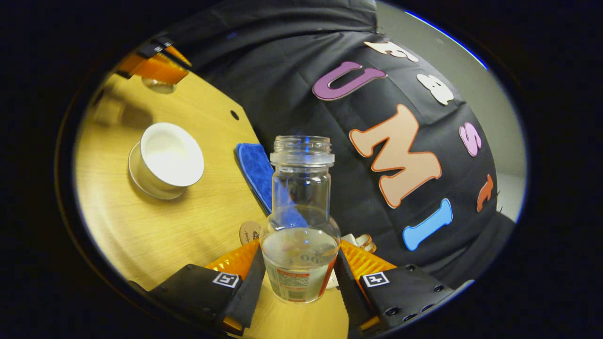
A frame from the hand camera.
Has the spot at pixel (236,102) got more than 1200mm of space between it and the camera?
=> No.
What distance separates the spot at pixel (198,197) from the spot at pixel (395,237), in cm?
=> About 66.9cm.
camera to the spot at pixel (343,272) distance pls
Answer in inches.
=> About 3.2in.
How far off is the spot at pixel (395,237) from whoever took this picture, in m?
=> About 0.479m.
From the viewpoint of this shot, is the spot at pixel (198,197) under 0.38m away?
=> Yes.
